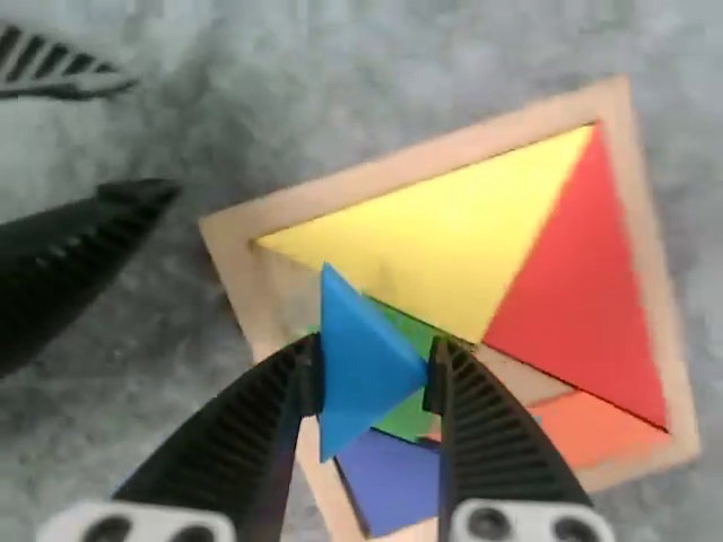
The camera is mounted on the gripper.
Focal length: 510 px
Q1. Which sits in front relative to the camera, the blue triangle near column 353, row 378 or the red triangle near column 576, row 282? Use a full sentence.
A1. Looking at the blue triangle near column 353, row 378 and the red triangle near column 576, row 282, the camera sits closer to the blue triangle.

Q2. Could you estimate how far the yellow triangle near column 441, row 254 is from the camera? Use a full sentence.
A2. From where the picture was taken, the yellow triangle near column 441, row 254 is about 0.145 m away.

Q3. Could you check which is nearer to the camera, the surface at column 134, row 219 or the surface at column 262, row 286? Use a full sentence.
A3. Between the surface at column 134, row 219 and the surface at column 262, row 286, the lens is nearest to the surface at column 134, row 219.

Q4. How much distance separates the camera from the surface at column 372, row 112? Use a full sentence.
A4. The z-distance from the camera to the surface at column 372, row 112 is 0.145 m.

